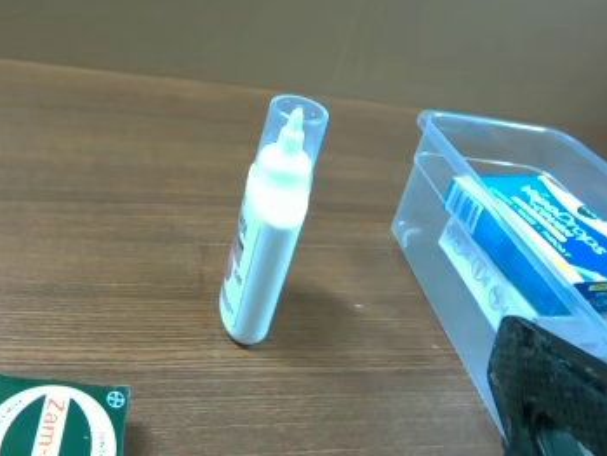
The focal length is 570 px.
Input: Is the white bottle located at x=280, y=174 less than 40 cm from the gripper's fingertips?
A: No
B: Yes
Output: B
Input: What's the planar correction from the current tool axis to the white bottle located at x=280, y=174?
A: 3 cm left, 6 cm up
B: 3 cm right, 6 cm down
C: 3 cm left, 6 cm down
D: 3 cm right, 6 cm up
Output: B
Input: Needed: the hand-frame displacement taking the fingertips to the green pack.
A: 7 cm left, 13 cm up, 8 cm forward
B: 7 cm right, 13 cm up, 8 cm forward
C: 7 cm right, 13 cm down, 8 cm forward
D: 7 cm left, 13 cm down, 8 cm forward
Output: D
